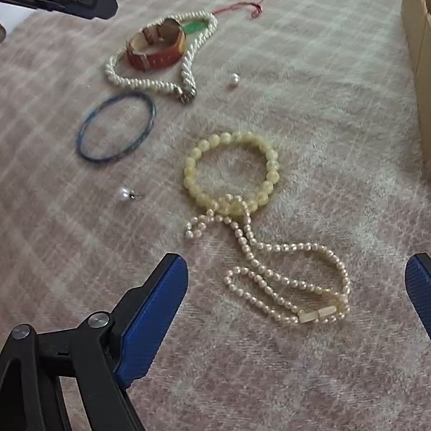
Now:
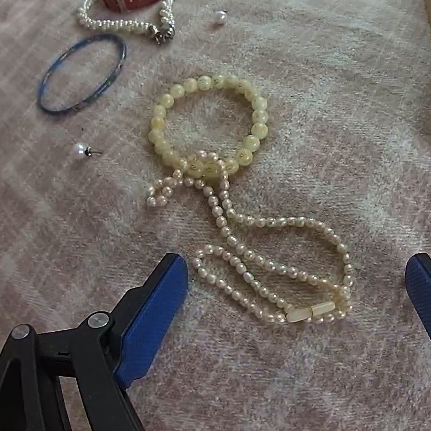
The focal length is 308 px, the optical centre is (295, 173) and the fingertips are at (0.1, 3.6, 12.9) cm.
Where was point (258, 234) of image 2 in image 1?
[275, 257]
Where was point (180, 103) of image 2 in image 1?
[207, 155]
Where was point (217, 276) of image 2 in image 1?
[244, 290]
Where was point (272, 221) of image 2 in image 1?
[286, 247]
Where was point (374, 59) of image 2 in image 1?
[364, 110]
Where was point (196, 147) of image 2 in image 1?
[223, 191]
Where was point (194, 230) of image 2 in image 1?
[224, 256]
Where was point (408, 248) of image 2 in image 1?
[394, 264]
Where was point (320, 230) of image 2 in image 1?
[323, 252]
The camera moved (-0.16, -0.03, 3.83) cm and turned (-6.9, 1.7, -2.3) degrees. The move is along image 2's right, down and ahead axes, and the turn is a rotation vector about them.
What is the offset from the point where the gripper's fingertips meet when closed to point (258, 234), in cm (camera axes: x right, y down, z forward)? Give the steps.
Match in image 1: (275, 257)
Lens distortion: too large to triangulate
Depth: about 12.3 cm
Right of the camera = (x - centre x) * depth / focal length = (258 - 295) * 12.3 / 308 = -1.5 cm
Down from the camera = (y - centre y) * depth / focal length = (234 - 173) * 12.3 / 308 = 2.4 cm
Offset = (right, down, depth) - fingertips = (-1.5, 2.4, 12.3) - (0.1, 3.6, 12.9) = (-1.6, -1.2, -0.6) cm
If I closed now, would that point be between the fingertips? maybe
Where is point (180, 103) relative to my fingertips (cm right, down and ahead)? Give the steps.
Match in image 1: (207, 155)
Lens distortion: too large to triangulate
Depth: about 14.9 cm
Right of the camera: about -6.0 cm
Down from the camera: about -3.6 cm
Offset = (right, down, depth) - fingertips = (-6.0, -3.6, 14.9) - (0.1, 3.6, 12.9) = (-6.1, -7.2, 2.0) cm
If I closed now, would that point be between the fingertips? no
